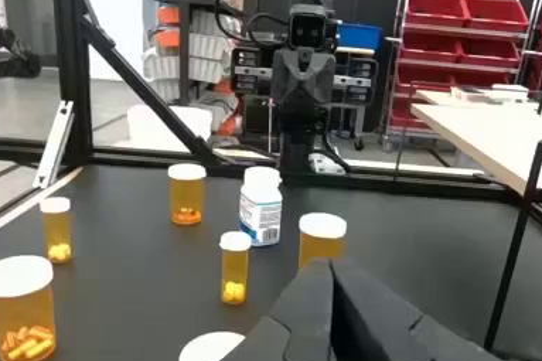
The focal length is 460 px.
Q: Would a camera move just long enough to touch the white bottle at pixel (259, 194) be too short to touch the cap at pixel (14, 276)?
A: no
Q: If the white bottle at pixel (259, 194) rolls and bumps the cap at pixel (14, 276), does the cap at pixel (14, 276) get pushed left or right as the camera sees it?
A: left
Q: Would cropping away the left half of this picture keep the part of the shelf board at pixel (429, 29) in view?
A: yes
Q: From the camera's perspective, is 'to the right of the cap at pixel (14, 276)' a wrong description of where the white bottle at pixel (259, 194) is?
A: no
